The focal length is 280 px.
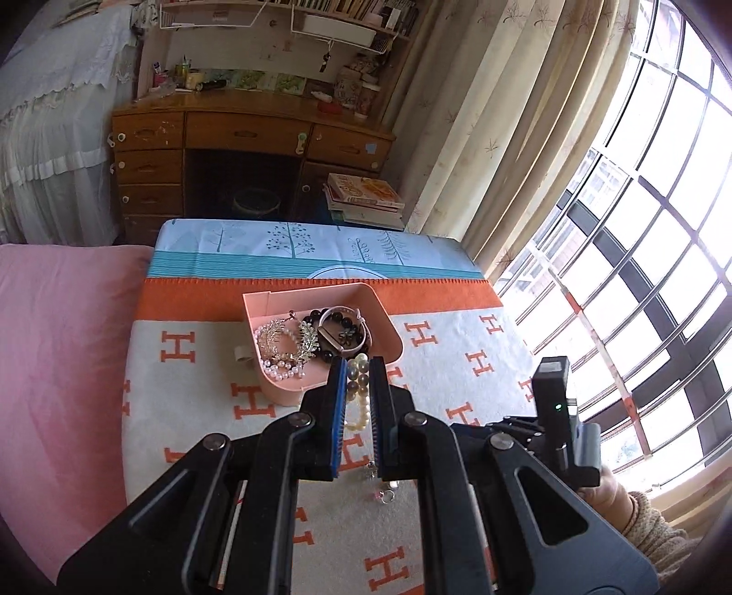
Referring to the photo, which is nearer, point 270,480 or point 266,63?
point 270,480

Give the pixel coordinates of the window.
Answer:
(641,256)

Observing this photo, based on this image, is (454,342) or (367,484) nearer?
(367,484)

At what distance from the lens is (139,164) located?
79.9 cm

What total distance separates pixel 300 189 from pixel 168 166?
58.5cm

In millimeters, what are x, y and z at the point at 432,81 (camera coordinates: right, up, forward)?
(288, 809, 863)

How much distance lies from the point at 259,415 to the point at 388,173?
3.664 ft

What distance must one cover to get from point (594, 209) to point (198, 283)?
0.933 meters

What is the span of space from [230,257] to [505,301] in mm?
828

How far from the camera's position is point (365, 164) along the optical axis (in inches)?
44.00

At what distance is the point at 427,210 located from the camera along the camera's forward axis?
0.946m

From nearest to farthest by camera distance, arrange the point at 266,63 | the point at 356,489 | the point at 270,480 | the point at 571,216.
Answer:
the point at 270,480 < the point at 356,489 < the point at 571,216 < the point at 266,63

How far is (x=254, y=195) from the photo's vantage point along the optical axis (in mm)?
1303

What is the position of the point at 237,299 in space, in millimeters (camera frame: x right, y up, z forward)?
(-170, -17, 368)

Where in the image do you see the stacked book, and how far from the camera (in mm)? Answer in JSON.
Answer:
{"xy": [366, 190], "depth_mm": 953}

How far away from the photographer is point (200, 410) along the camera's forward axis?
9.88 inches

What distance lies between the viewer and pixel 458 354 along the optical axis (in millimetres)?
425

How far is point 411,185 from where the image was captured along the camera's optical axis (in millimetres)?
1024

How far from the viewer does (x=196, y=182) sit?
1.063m
